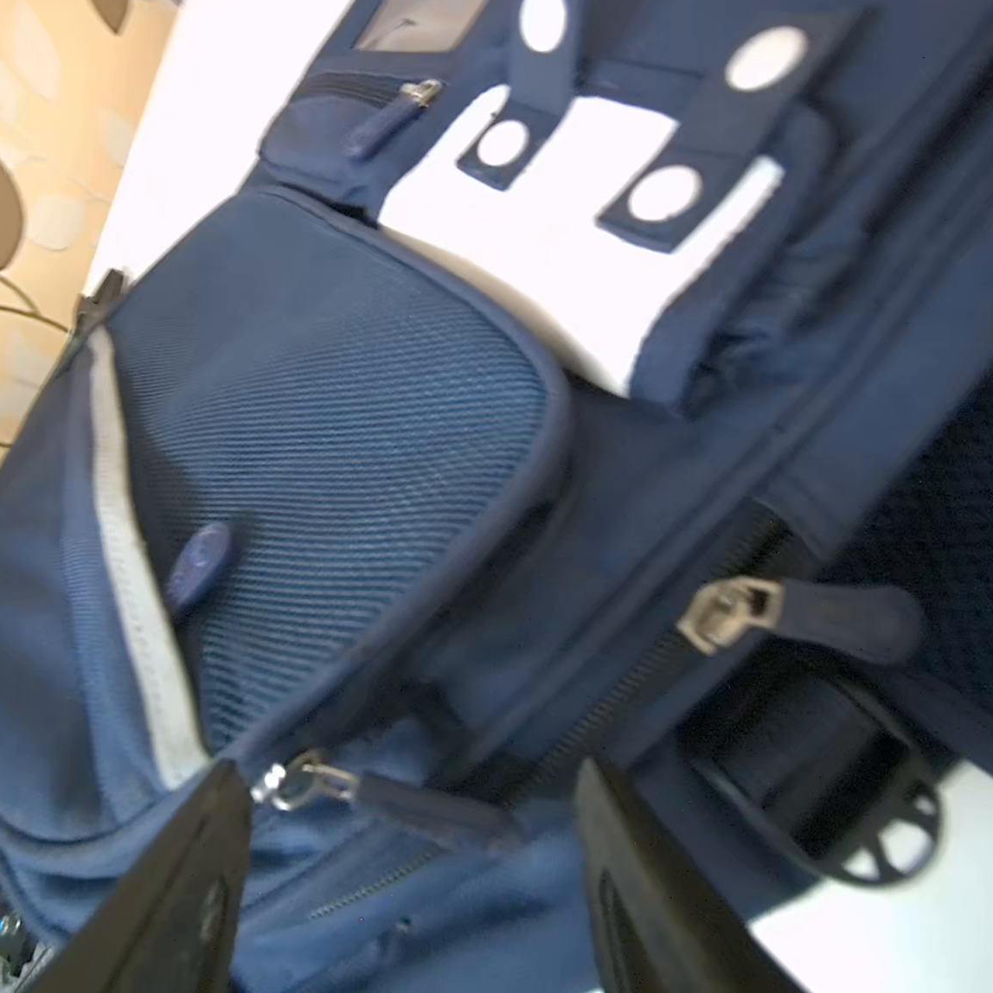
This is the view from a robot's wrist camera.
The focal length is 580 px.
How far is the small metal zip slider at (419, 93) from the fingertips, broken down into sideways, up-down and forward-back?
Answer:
Right: 5 mm; up: 103 mm; forward: 179 mm
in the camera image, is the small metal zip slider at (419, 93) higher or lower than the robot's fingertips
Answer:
Higher
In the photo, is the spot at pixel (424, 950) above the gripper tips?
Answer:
No
